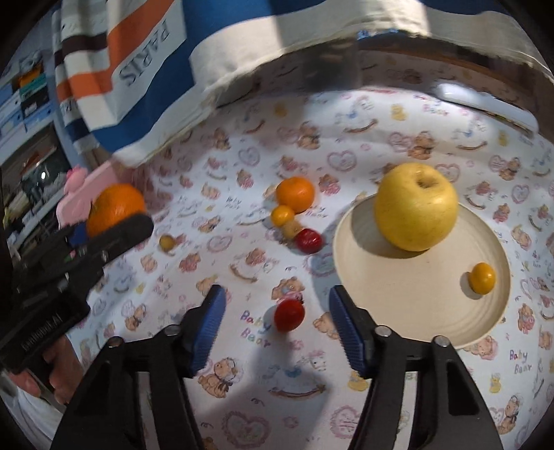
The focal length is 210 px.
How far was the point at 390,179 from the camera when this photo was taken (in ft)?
0.56

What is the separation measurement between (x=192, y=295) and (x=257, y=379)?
11.6cm

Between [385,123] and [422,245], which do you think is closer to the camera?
[422,245]

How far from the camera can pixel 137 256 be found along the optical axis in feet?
0.93

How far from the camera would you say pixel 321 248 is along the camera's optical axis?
0.736 feet

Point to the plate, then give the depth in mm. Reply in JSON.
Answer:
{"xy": [415, 312], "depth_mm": 139}

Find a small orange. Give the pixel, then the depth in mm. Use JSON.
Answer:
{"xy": [295, 194], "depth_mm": 257}

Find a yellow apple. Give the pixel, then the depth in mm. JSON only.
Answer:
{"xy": [415, 206], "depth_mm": 147}

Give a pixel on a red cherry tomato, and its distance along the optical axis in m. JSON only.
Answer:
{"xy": [289, 314], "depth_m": 0.154}

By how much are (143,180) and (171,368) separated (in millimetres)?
513

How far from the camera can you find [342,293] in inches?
3.93

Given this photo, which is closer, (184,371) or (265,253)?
(184,371)

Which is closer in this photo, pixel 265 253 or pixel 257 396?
pixel 257 396

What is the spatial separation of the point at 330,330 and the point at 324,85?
0.26 meters

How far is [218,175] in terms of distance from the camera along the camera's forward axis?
346 mm

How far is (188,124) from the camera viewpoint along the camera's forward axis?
0.24 meters

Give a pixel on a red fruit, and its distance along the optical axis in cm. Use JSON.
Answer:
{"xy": [308, 240], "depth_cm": 21.4}

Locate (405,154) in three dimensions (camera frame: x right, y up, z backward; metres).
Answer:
(0.142, 0.080, -0.196)

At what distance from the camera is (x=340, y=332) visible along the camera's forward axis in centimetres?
9.2

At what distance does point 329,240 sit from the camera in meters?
0.23

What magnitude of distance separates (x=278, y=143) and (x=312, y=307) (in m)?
0.20

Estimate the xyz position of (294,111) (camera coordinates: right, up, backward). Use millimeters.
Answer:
(20, 131, -221)

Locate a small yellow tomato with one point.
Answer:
(482, 278)
